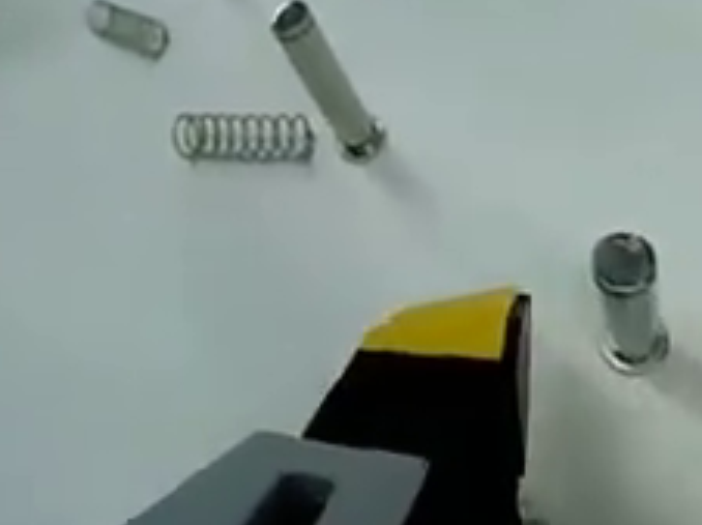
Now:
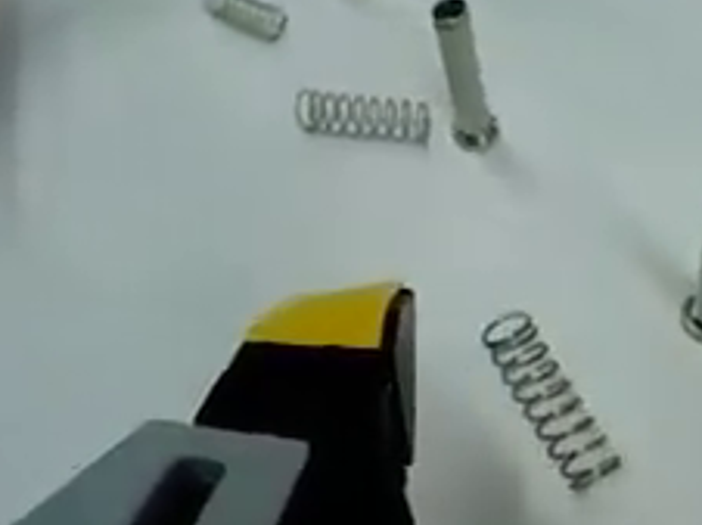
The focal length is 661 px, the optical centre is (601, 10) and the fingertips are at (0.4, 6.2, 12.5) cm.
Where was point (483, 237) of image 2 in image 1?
[373, 262]
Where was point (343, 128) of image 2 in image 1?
[224, 152]
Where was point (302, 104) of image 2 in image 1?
[180, 129]
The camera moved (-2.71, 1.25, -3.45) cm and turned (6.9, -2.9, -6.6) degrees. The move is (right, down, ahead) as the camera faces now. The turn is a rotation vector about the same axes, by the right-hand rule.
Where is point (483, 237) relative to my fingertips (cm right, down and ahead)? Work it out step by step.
In image 1: (373, 262)
Lens distortion: too large to triangulate
Depth by eye ≈ 19.6 cm
Right of the camera ≈ -3.7 cm
Down from the camera ≈ 7.1 cm
From the fingertips = (right, down, depth) - fingertips = (-3.7, 7.1, 19.6) - (0.4, 6.2, 12.5) = (-4.1, 0.9, 7.1) cm
Would closing now pinch that exact spot? no
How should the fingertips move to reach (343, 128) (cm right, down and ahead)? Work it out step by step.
In image 1: (224, 152)
Lens distortion: too large to triangulate
Depth by eye ≈ 22.9 cm
Right of the camera ≈ -9.6 cm
Down from the camera ≈ 4.4 cm
From the fingertips = (right, down, depth) - fingertips = (-9.6, 4.4, 22.9) - (0.4, 6.2, 12.5) = (-10.0, -1.8, 10.4) cm
Would closing now pinch that exact spot? no
